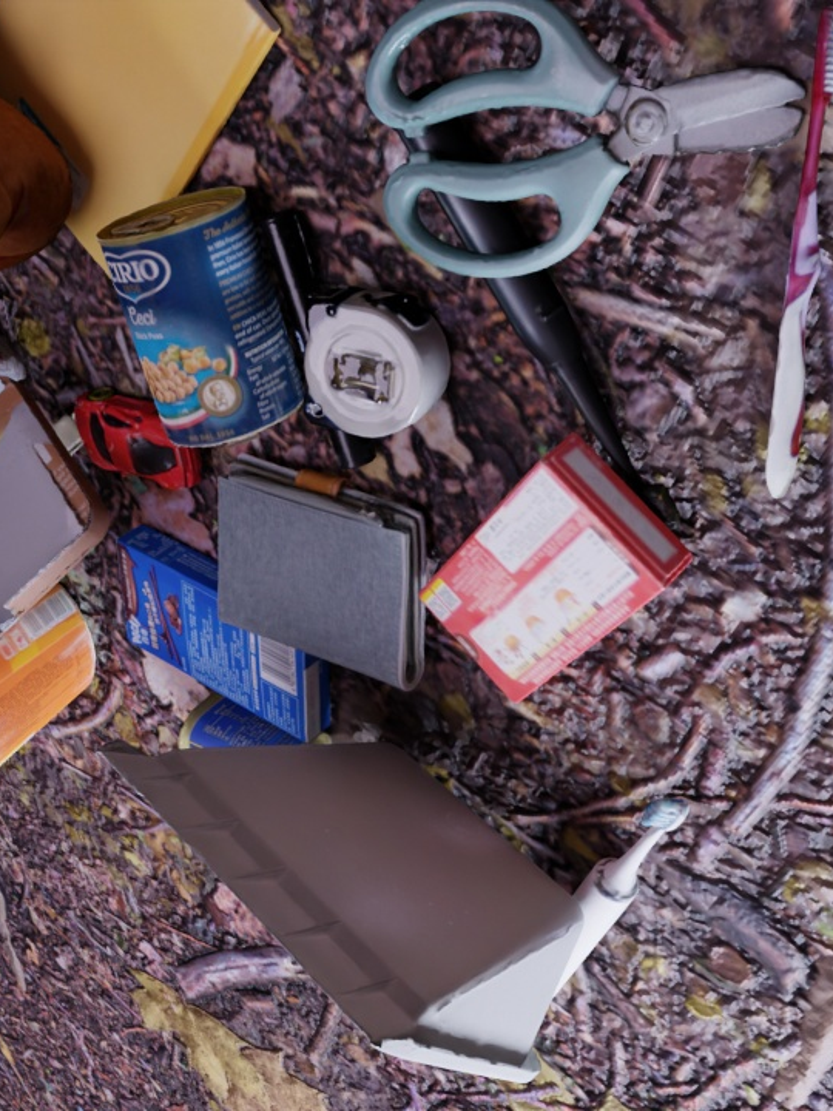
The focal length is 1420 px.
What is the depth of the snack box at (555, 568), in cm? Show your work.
Edge pixels: (469, 651), (638, 495)
Physical span ≈ 10.7 cm
Span in pixels = √((638 − 469)² + (651 − 495)²) = 230 px
Depth = focal length × physical span ÷ span in pixels = 1420 × 10.7 ÷ 230 = 66.1 cm
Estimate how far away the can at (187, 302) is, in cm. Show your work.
Edge pixels: (167, 199), (250, 437)
Physical span ≈ 12.5 cm
Span in pixels = √((250 − 167)² + (437 − 199)²) = 252 px
Depth = focal length × physical span ÷ span in pixels = 1420 × 12.5 ÷ 252 = 70.4 cm
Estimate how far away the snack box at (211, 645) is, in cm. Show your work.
Edge pixels: (123, 572), (328, 689)
Physical span ≈ 14.6 cm
Span in pixels = √((328 − 123)² + (689 − 572)²) = 236 px
Depth = focal length × physical span ÷ span in pixels = 1420 × 14.6 ÷ 236 = 87.8 cm
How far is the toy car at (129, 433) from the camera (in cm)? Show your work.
Edge pixels: (73, 418), (201, 459)
Physical span ≈ 8.0 cm
Span in pixels = √((201 − 73)² + (459 − 418)²) = 134 px
Depth = focal length × physical span ÷ span in pixels = 1420 × 8.0 ÷ 134 = 84.8 cm
